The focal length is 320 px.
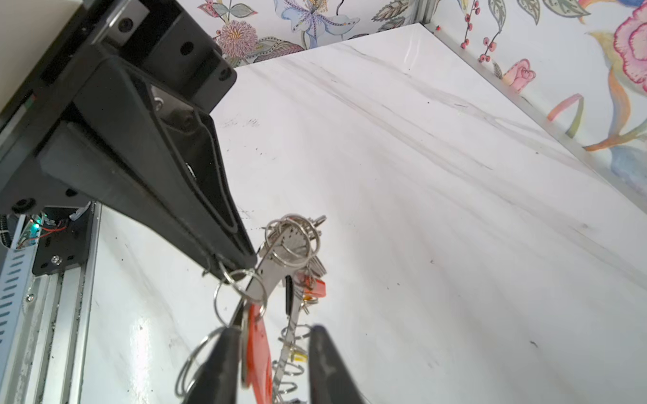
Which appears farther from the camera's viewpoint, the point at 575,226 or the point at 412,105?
the point at 412,105

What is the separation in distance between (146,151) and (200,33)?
0.191 ft

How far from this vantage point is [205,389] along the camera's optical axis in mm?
71

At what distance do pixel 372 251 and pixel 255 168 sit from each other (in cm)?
20.9

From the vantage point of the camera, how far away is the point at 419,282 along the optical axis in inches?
16.47

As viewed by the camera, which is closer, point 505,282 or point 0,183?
point 0,183

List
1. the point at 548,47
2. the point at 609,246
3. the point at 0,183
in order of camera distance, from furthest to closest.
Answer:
1. the point at 548,47
2. the point at 609,246
3. the point at 0,183

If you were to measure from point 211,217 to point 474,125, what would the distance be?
55.5cm

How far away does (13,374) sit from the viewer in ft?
1.088

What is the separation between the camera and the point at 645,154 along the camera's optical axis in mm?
514

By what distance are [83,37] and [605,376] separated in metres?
0.498

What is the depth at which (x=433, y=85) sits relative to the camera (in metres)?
0.627

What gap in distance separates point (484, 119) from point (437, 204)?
0.201m

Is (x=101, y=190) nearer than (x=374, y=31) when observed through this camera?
Yes

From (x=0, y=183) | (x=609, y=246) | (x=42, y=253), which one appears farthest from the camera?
(x=609, y=246)

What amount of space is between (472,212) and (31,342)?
573 mm

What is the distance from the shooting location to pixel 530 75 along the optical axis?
618 mm

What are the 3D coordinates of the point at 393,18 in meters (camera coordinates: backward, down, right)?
(-0.785, -0.426, 0.168)

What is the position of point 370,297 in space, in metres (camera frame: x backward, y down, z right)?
(-0.406, 0.101, 0.051)

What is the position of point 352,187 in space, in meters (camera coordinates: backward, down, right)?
(-0.489, -0.023, 0.038)

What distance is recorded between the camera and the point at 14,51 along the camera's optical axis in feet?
0.288

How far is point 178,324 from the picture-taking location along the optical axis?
37.2 centimetres

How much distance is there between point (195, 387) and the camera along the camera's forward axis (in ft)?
0.235
